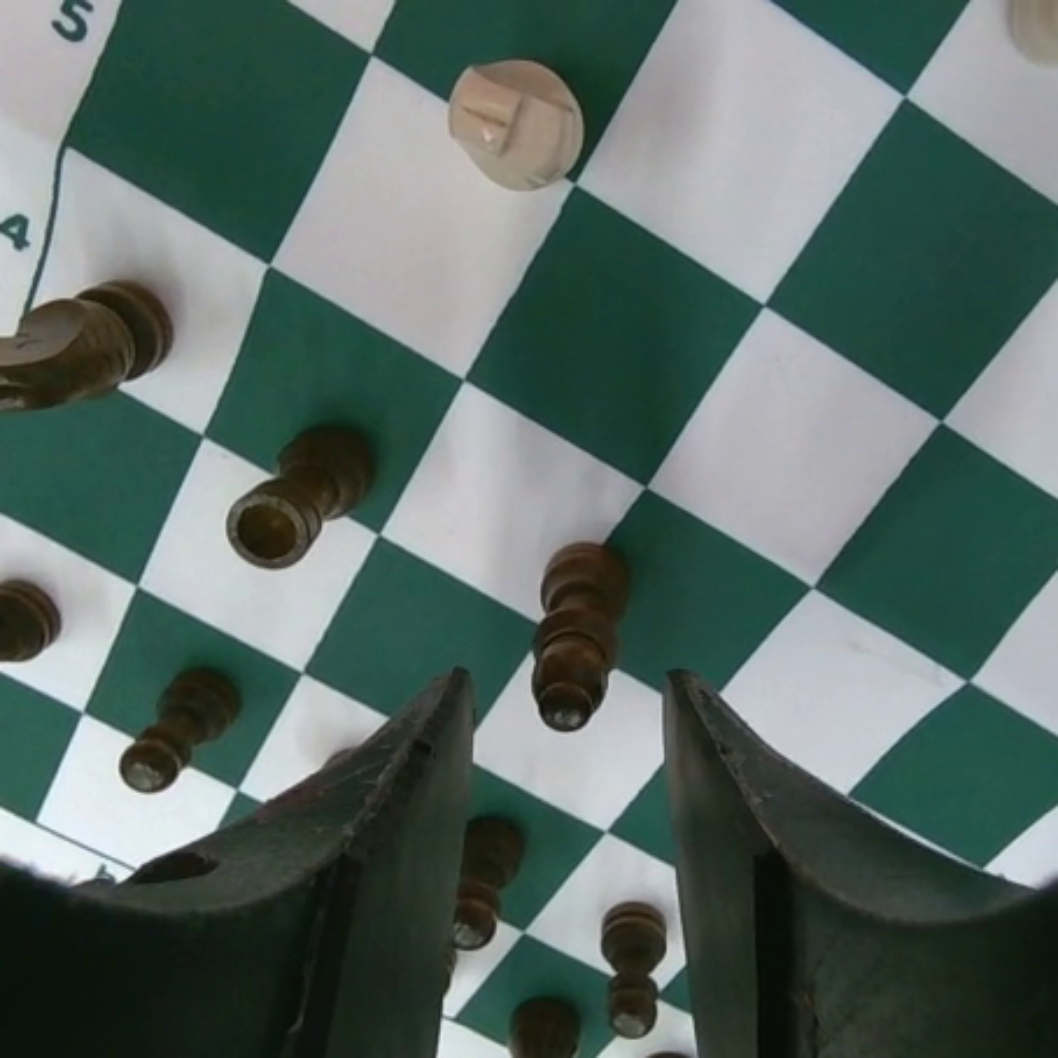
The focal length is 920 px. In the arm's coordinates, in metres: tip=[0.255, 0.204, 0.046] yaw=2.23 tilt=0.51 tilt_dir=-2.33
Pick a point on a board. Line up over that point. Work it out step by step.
Board: at (842, 315)
Going straight down, the gripper lands at: (568, 690)
Error right in the picture ≈ 0.043 m
Error up in the picture ≈ 0.058 m
Picture right, in the arm's axes = (cos(yaw), sin(yaw)) = (cos(2.23), sin(2.23)) = (-0.612, 0.790)
Picture up, in the arm's axes = (-sin(yaw), cos(yaw)) = (-0.790, -0.612)
Move = error right × picture right + error up × picture up = 0.043 × (-0.612, 0.790) + 0.058 × (-0.790, -0.612) = (-0.072, -0.002) m
New position = tip + move = (0.255, 0.204) + (-0.072, -0.002) = (0.183, 0.202) m
Length of the move = √((-0.072)² + (-0.002)²) = 0.072 m
Lined up before moving (within 0.02 m)? 0.072 ≥ 0.02, so no
